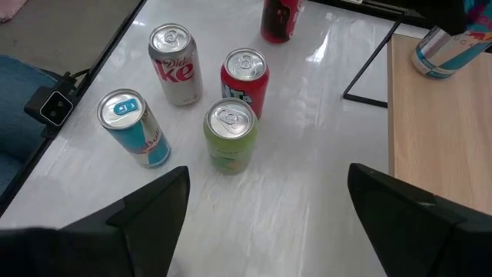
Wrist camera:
Question: Quick check: is the blue can at column 134, row 127 within 9.6 cm of the fingertips on the gripper, as the crow flies?
Answer: No.

Question: If the robot picked up the blue can at column 134, row 127, which horizontal direction would it need to carry it to reach the red can at column 244, row 80?
Answer: right

Question: For alignment with the gripper, which side of the frame should the green can at column 231, row 134 be shifted toward?
Answer: right

Question: is the silver can at column 175, row 65 left of your jaws?
Answer: Yes.

Question: For the gripper to reach the silver can at column 175, row 65, is the correct image-space direction down or up?
Answer: up

Question: Hey, in this wrist-cam shot, is the red can at column 244, row 80 down or up from the blue can at column 134, row 127?
Answer: up

Question: Picture-wise, does getting the silver can at column 175, row 65 to the green can at column 231, row 134 require moving it down or up?
Answer: down

